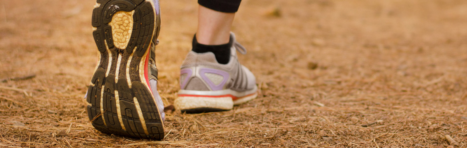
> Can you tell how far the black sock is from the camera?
Close to 723 mm.
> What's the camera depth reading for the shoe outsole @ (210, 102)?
Around 710 mm.
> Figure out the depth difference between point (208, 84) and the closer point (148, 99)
The gap is 161 mm.
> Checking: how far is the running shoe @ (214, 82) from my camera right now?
It's 719 mm away.
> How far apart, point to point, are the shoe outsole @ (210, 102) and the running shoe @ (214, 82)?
It comes to 35 mm.
